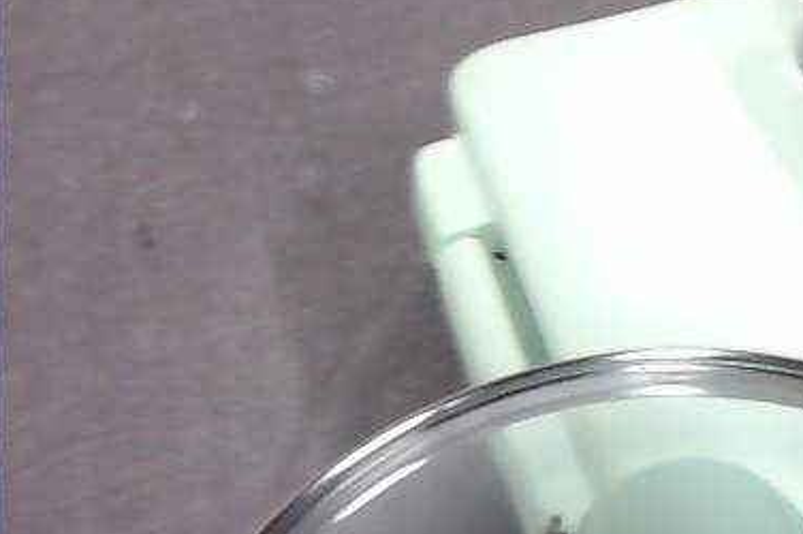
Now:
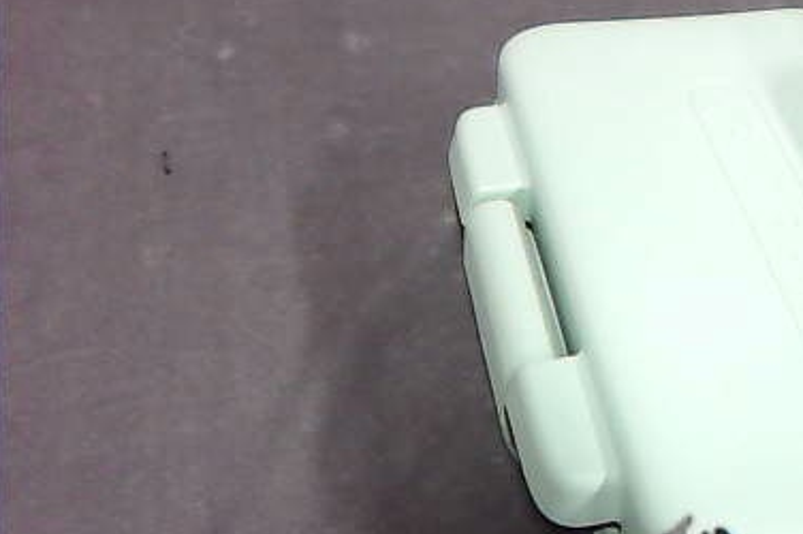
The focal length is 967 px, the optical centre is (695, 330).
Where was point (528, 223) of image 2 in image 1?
[499, 255]
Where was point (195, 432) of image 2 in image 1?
[208, 507]
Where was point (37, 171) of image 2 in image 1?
[24, 265]
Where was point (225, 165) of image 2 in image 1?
[204, 230]
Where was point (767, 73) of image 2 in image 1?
[722, 58]
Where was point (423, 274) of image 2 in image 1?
[411, 312]
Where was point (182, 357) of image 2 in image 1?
[186, 433]
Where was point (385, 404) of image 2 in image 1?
hidden
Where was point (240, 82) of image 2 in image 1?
[208, 141]
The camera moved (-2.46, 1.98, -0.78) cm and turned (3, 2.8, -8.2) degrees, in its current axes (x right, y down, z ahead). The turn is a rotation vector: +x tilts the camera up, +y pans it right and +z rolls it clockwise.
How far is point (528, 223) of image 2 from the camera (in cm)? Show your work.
In image 1: (499, 255)
Lens distortion: small
Corrected for the turn = (499, 255) rotated by (-3, -2.8, 8.2) degrees = (459, 274)
Disparity in x = 459 - 528 = -69 px
Pixels from centre = 459 - 695 = -236 px
Depth = (focal length * move right - pixels from centre * move ahead) / disparity = (967 * (-2.46) - (-236) * (-0.78)) / (-69) = (-2378.82 - 184.08) / (-69) = -2562.9 / (-69) = 37.1 cm
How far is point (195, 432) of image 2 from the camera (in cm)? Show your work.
In image 1: (208, 507)
Lens distortion: small
Corrected for the turn = (208, 507) rotated by (-3, -2.8, 8.2) degrees = (117, 488)
Disparity in x = 117 - 195 = -78 px
Pixels from centre = 117 - 695 = -578 px
Depth = (focal length * move right - pixels from centre * move ahead) / disparity = (967 * (-2.46) - (-578) * (-0.78)) / (-78) = (-2378.82 - 450.84) / (-78) = -2829.66 / (-78) = 36.3 cm
